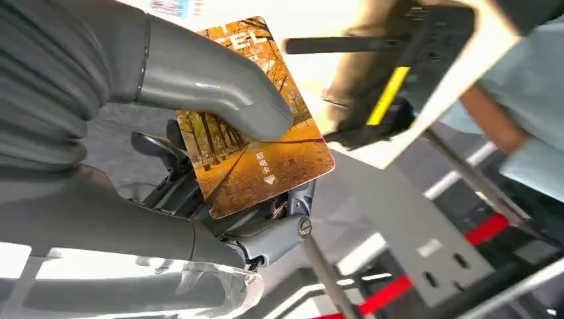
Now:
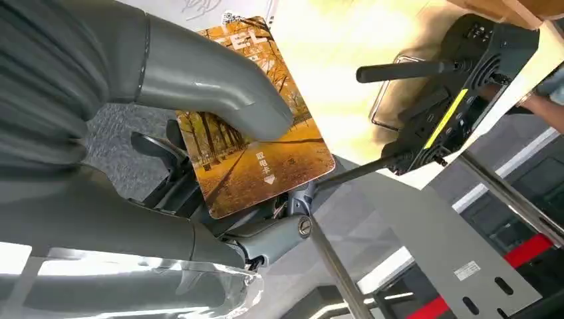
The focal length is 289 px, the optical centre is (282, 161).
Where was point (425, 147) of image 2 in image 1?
[370, 123]
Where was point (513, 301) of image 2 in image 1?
[468, 274]
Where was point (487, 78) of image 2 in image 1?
[427, 57]
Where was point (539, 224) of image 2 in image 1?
[499, 204]
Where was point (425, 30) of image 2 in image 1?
[371, 9]
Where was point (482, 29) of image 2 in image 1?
[419, 8]
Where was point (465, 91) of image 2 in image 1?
[407, 69]
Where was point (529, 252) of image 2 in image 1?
[486, 230]
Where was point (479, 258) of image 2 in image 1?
[440, 236]
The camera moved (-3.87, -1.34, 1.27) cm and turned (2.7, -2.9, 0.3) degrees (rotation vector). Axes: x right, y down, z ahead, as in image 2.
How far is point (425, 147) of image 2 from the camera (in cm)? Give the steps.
Match in image 1: (370, 123)
Lens distortion: small
With the camera's turn undone = (370, 123) rotated by (-2.7, 2.9, -0.3) degrees = (386, 136)
Disparity in x = 386 − 425 = -39 px
Pixels from centre = 386 − 282 = 104 px
Depth = (focal length × move right − pixels from centre × move ahead) / disparity = (289 × (-3.87) − 104 × 1.27) / (-39) = (-1118.43 − 132.08) / (-39) = -1250.51 / (-39) = 32.1 cm
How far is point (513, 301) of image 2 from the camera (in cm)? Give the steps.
Match in image 1: (468, 274)
Lens distortion: small
With the camera's turn undone = (468, 274) rotated by (-2.7, 2.9, -0.3) degrees = (494, 293)
Disparity in x = 494 − 513 = -19 px
Pixels from centre = 494 − 282 = 212 px
Depth = (focal length × move right − pixels from centre × move ahead) / disparity = (289 × (-3.87) − 212 × 1.27) / (-19) = (-1118.43 − 269.24) / (-19) = -1387.67 / (-19) = 73.0 cm
